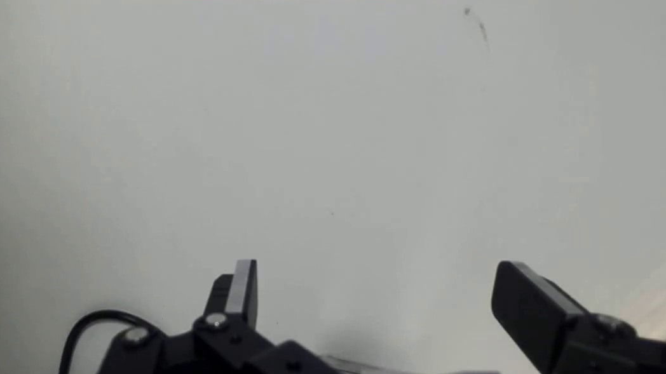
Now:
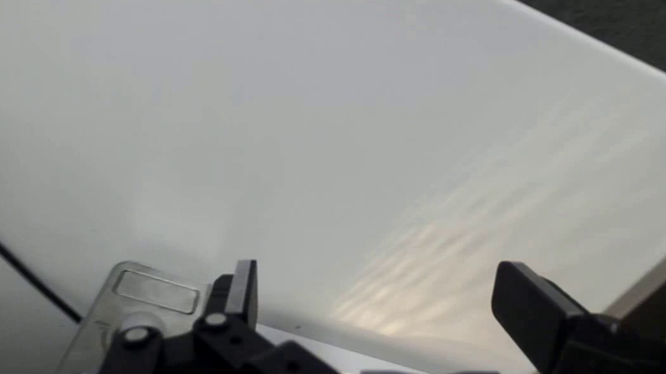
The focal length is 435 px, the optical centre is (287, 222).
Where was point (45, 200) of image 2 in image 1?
hidden
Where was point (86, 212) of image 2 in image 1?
[273, 304]
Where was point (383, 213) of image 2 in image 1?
[631, 274]
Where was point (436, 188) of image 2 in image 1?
out of view
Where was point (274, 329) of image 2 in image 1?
out of view
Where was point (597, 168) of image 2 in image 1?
out of view
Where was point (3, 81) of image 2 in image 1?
[201, 173]
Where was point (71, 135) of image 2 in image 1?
[265, 222]
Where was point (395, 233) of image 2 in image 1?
[646, 298]
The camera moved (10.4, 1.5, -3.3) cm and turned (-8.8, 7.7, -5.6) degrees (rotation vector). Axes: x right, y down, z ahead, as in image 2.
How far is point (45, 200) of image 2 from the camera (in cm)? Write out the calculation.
In image 1: hidden, so can't triangulate
Depth ≈ 33.8 cm
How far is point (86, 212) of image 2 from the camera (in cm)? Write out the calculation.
In image 1: (273, 304)
Lens distortion: small
Corrected for the turn = (273, 304) rotated by (8.8, -7.7, 5.6) degrees = (210, 232)
Parallax in x = 210 - 86 = 124 px
Pixels from centre = 210 - 287 = -77 px
Depth = (focal length × move right - pixels from centre × move ahead) / parallax = (435 × 10.4 - (-77) × (-3.3)) / 124 = (4524 - 254.1) / 124 = 4269.9 / 124 = 34.4 cm
